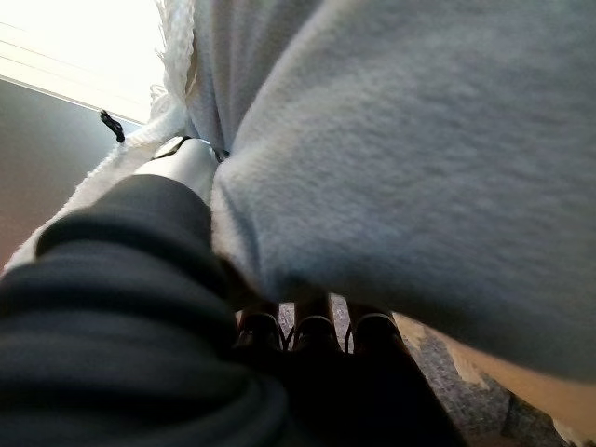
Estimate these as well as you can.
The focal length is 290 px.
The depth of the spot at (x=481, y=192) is 45 mm.
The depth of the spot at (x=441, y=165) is 47 mm.
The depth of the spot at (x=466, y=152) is 46 mm.
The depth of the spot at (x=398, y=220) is 51 mm.
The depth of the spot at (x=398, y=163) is 50 mm.
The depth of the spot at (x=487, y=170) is 45 mm.
